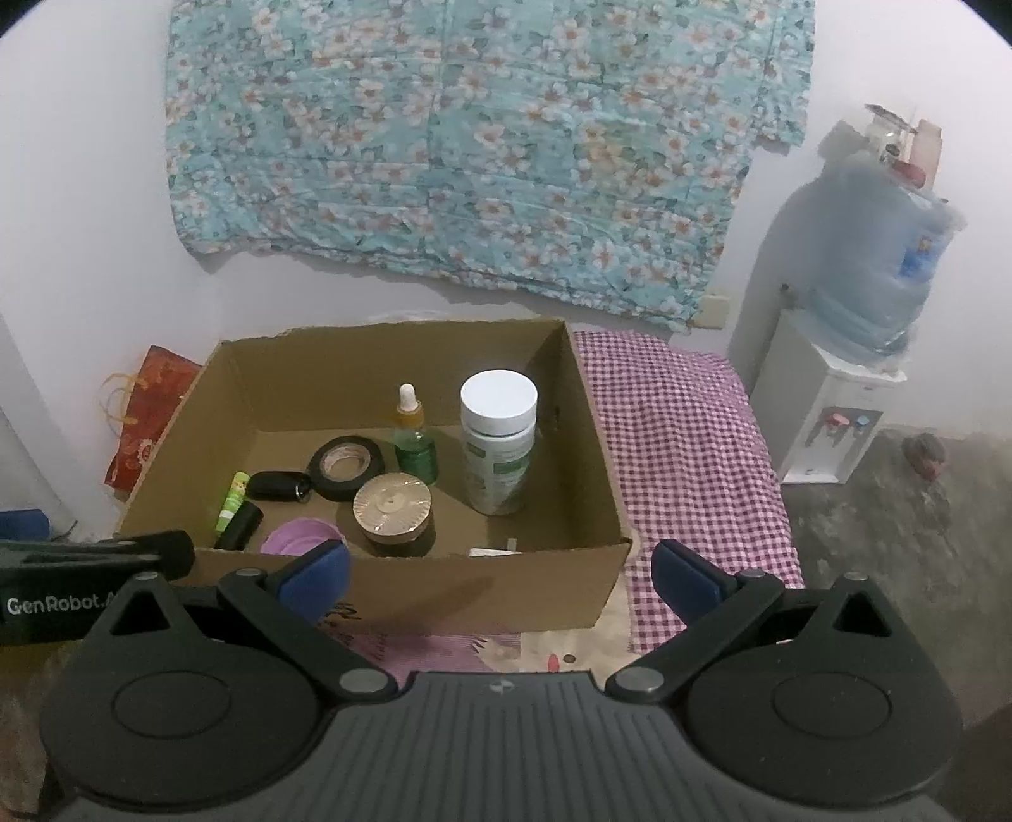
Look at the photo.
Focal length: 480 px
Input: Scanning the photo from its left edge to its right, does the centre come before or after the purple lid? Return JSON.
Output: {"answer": "after"}
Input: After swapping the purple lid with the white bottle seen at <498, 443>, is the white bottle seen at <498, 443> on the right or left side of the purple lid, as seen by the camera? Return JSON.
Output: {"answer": "left"}
